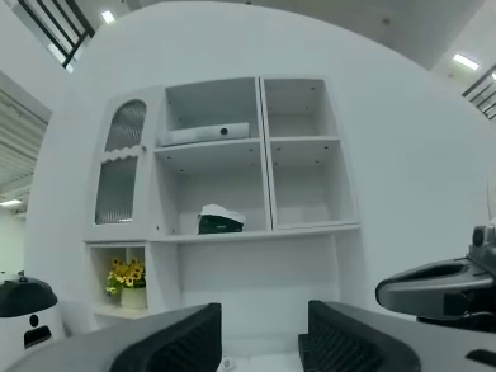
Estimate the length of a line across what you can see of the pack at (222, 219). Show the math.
Actual size ~ 15.1 cm
Edges: (198, 219), (244, 219)
Apparent size = 244 - 198 = 46 px
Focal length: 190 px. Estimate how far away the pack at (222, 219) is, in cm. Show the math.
Depth = focal length * actual size / apparent size = 190 * 15.1 / 46 = 62.4 cm
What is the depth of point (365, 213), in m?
0.850
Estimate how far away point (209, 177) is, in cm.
85.8
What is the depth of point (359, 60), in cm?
100.9
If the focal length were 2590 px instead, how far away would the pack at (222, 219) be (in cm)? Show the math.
Depth = focal length * actual size / apparent size = 2590 * 15.1 / 46 = 850.2 cm
